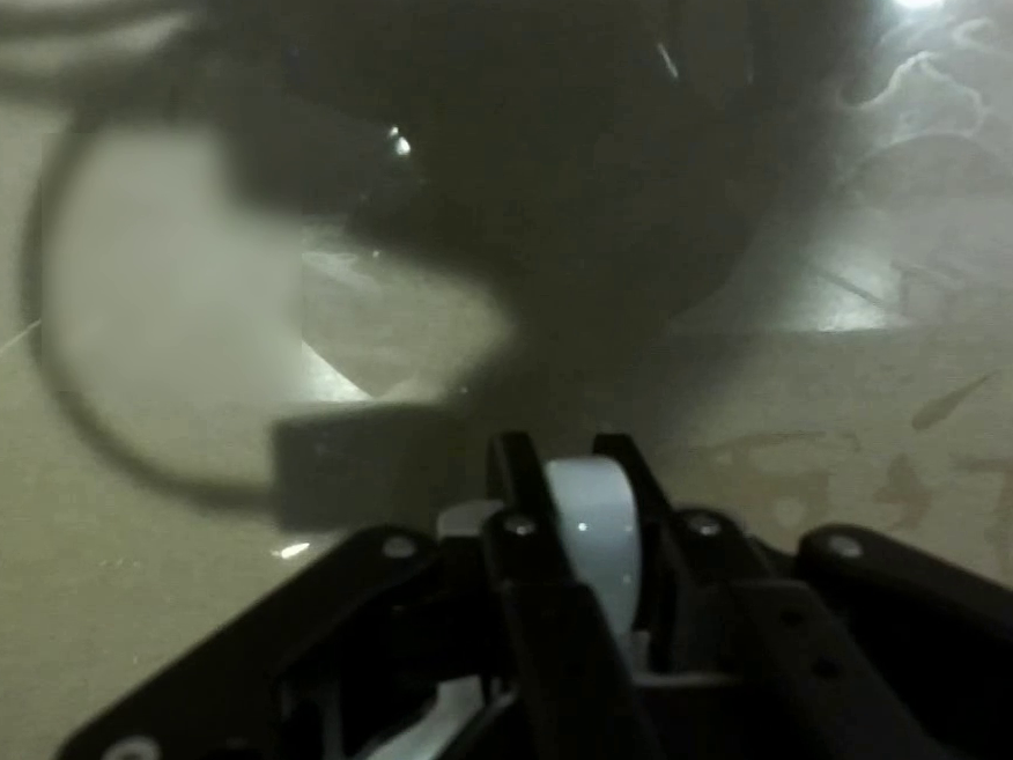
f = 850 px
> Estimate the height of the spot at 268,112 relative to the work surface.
0.000 m.
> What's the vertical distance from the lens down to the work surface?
0.176 m.
